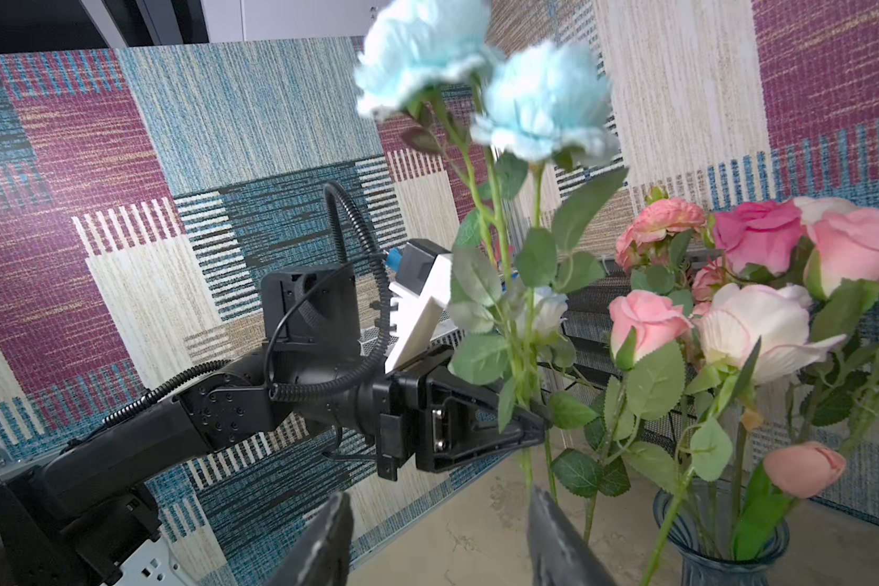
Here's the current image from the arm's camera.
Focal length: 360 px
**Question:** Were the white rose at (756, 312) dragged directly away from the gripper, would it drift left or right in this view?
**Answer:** right

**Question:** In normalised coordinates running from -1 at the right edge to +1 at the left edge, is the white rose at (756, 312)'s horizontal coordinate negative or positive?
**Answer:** negative

